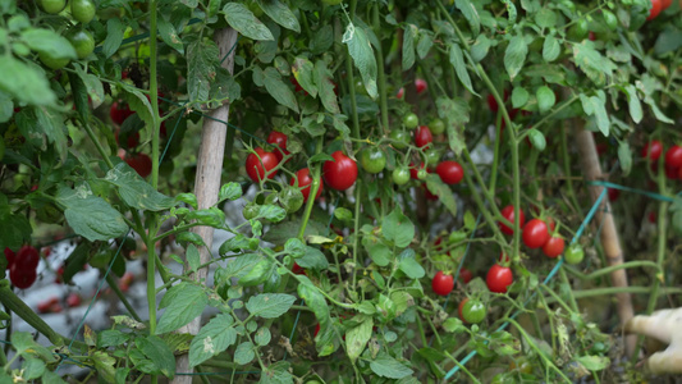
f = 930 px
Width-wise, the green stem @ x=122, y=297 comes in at 0.006 m.
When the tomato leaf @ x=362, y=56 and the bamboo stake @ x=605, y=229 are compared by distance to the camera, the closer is the tomato leaf.
